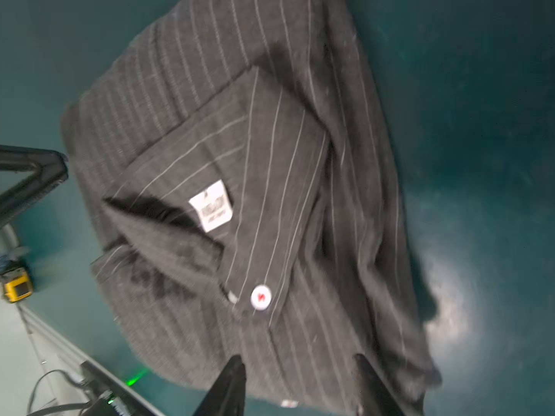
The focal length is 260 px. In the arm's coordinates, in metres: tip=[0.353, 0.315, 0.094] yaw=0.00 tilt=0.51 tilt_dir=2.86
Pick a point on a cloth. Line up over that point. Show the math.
Cloth: pixel (237, 94)
Going straight down, the gripper lands at: (331, 299)
Gap right in the picture ≈ -0.052 m
Gap up in the picture ≈ 0.093 m
Picture right, in the arm's axes = (cos(yaw), sin(yaw)) = (cos(0.00), sin(0.00)) = (1.000, 0.000)
Picture up, in the arm's axes = (-sin(yaw), cos(yaw)) = (0.000, 1.000)
Move = gap right · picture right + gap up · picture up = -0.052 · (1.000, 0.000) + 0.093 · (0.000, 1.000) = (-0.052, 0.093) m
Goal = tip + move = (0.353, 0.315) + (-0.052, 0.093) = (0.301, 0.408) m
Distance to move = √((-0.052)² + 0.093²) = 0.107 m
Lined up before the move (within 0.02 m)? 0.107 ≥ 0.02, so no
